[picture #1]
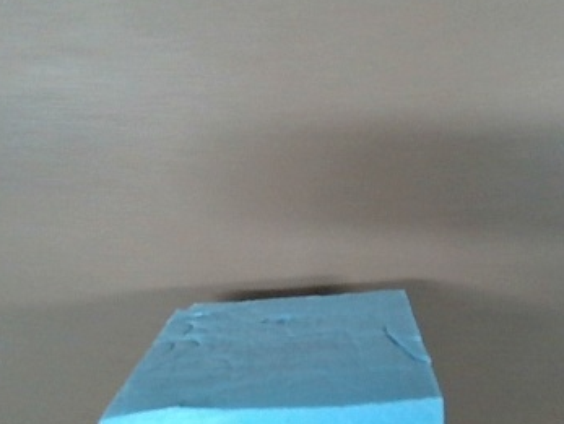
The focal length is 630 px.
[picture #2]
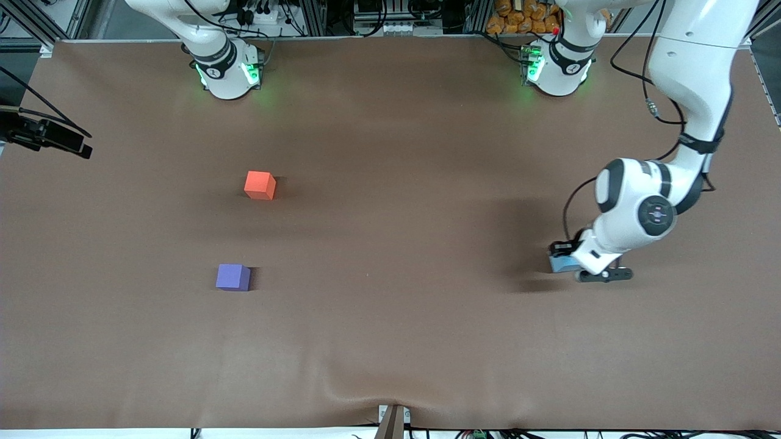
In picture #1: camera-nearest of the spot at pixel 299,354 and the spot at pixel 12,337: spot at pixel 299,354
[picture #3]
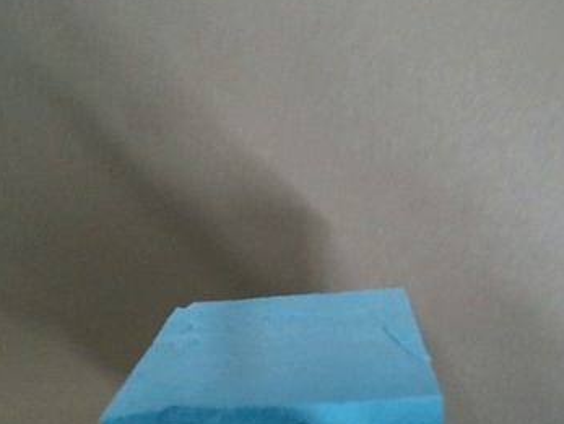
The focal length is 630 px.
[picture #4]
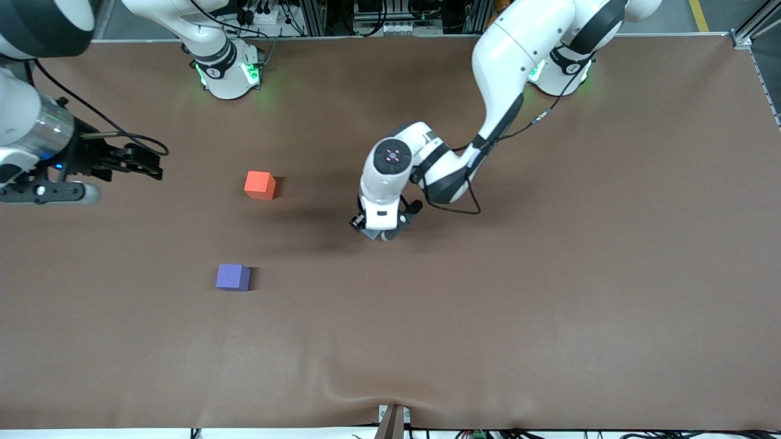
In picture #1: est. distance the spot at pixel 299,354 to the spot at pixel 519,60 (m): 0.111
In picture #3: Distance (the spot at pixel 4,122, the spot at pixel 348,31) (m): 0.106
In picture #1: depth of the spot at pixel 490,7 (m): 0.179
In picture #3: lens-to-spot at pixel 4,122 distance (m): 0.197
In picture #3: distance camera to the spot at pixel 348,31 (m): 0.193
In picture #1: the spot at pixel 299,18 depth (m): 0.181
